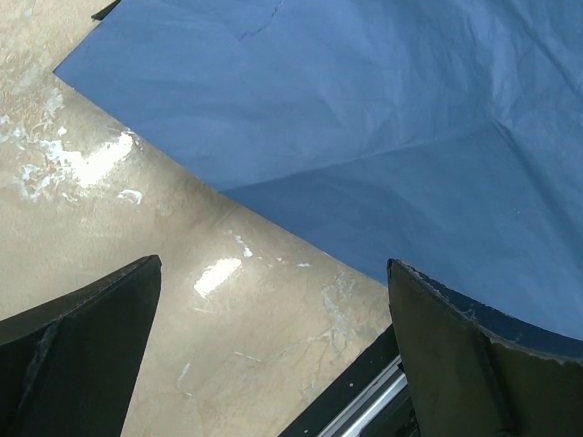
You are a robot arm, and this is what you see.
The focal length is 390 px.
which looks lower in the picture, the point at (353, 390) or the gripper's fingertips the point at (353, 390)
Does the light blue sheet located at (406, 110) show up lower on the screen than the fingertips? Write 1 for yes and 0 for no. 0
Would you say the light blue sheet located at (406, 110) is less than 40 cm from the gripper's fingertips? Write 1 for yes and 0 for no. 1
